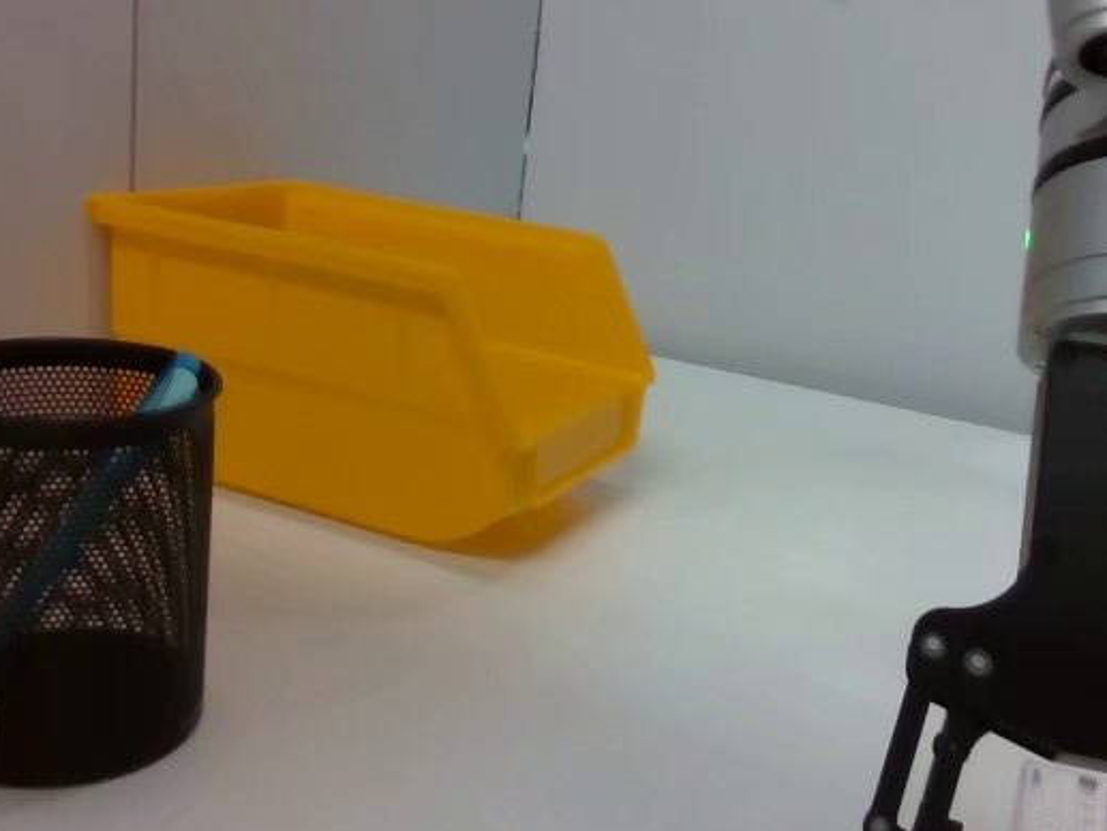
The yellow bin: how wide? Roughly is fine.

Roughly 24 cm.

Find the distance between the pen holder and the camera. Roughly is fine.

Roughly 33 cm.

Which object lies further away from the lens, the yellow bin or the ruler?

The yellow bin.

